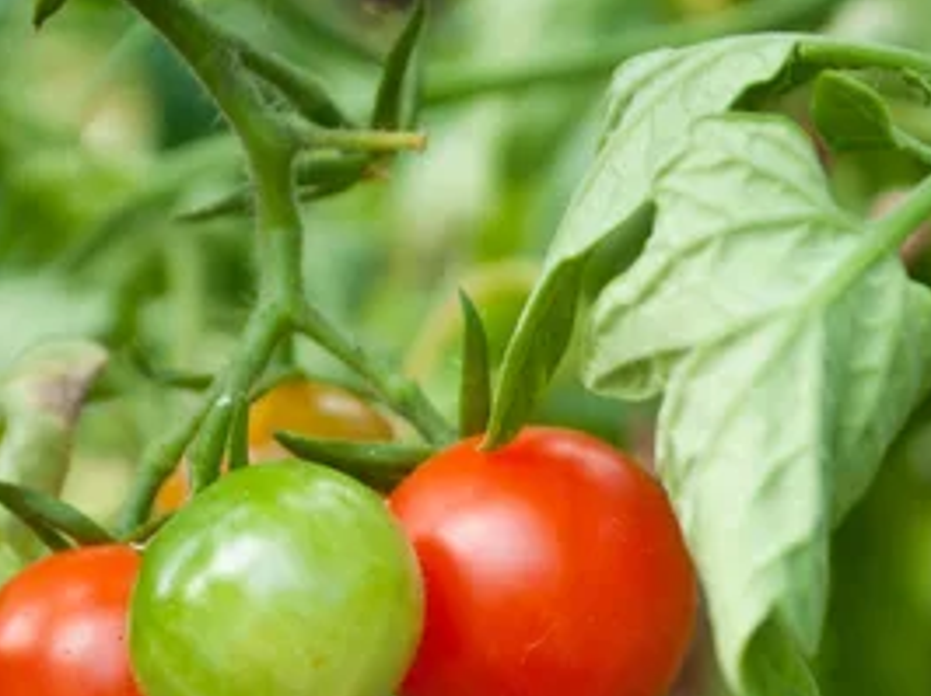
### Give the 3D distance separating the green tomato @ <274, 613> and the tomato leaf @ <768, 368>. Use inches. No need to be exact.
2 inches

### Compute the depth of the tomato leaf @ <768, 368> in camera coordinates. Use inches. No need to be exact.
12 inches

